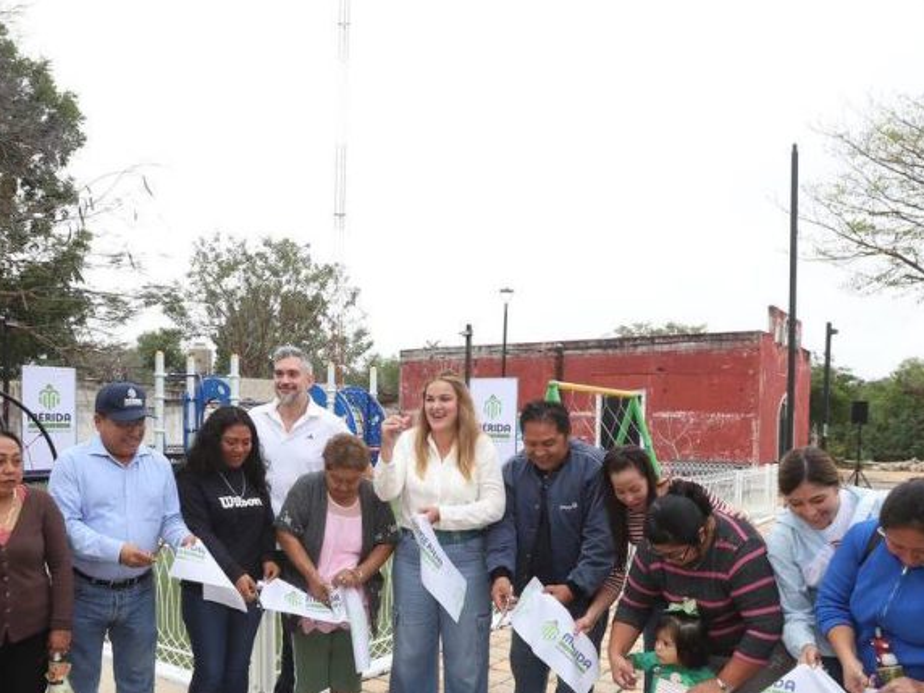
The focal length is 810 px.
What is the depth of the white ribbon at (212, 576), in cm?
344.1
